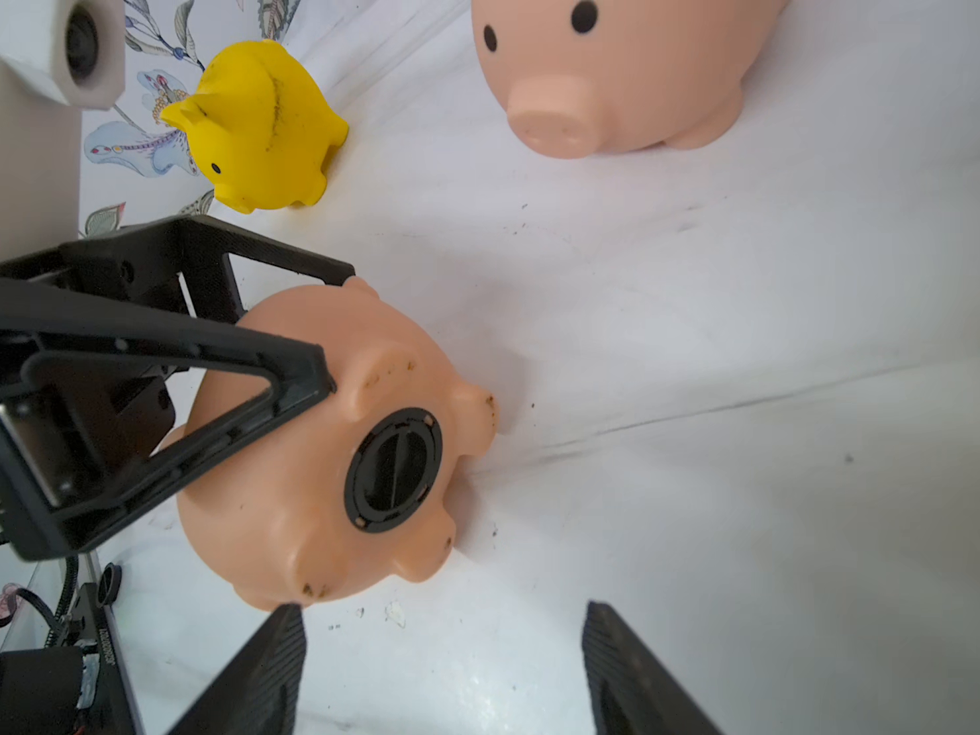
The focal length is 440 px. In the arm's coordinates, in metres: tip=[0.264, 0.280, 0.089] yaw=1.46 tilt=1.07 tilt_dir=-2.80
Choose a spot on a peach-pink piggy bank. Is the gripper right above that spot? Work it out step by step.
Peach-pink piggy bank: pixel (319, 514)
Going straight down, the gripper lands at: (582, 626)
Offset right in the picture: about -0.041 m
Offset up in the picture: about 0.028 m
Picture right, in the arm's axes = (cos(yaw), sin(yaw)) = (cos(1.46), sin(1.46)) = (0.111, 0.994)
Picture up, in the arm's axes = (-sin(yaw), cos(yaw)) = (-0.994, 0.111)
Move = offset right * picture right + offset up * picture up = -0.041 * (0.111, 0.994) + 0.028 * (-0.994, 0.111) = (-0.032, -0.038) m
New position = tip + move = (0.264, 0.280) + (-0.032, -0.038) = (0.232, 0.242) m
Length of the move = sqrt((-0.032)^2 + (-0.038)^2) = 0.050 m
Lined up (within 0.02 m)? 0.050 >= 0.02, so no
